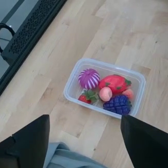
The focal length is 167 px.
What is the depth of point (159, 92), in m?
0.420
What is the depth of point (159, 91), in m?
0.421
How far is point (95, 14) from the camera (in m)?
0.552
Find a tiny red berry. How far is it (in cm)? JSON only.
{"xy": [84, 98], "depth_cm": 40.4}
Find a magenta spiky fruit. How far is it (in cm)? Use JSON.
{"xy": [89, 79], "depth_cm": 41.4}
